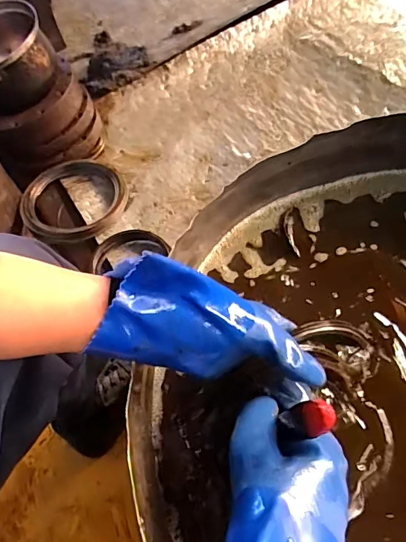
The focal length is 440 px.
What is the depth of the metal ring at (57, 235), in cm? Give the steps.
Edge pixels: (20, 200), (127, 200)
True span ≈ 22.7 cm
Span in the image = 127 - 20 = 107 px
Depth = focal length · true span / span in the image = 440 · 22.7 / 107 = 93.3 cm
